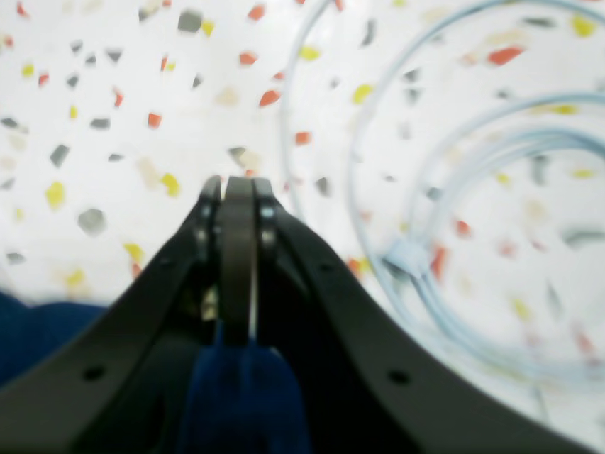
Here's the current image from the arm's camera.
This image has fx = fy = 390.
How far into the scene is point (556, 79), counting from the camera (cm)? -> Around 19.8 cm.
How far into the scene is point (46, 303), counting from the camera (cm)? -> Around 15.8 cm.
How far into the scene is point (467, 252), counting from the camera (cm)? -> Around 17.8 cm.
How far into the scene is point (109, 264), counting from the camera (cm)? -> Around 16.5 cm.
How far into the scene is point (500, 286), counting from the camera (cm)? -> Around 17.6 cm.
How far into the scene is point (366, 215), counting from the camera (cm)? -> Around 17.8 cm.
